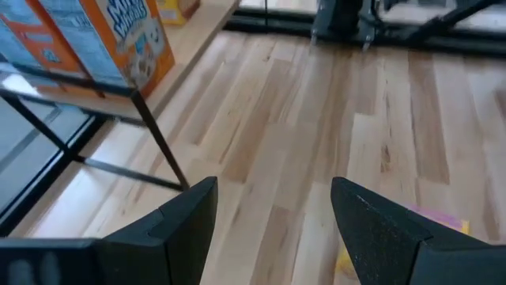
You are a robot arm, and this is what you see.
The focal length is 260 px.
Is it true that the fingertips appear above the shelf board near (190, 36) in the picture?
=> No.
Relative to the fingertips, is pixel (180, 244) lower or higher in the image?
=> In the image, pixel (180, 244) appears lower than the fingertips.
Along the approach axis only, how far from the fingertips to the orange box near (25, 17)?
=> 11.8 centimeters along the approach axis.
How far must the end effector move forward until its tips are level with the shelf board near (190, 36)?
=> About 25.1 centimeters, forward only.
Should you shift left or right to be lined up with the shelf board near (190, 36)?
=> Left, as far as I can tell.
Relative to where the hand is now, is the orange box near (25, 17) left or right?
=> Going by the photo, left.
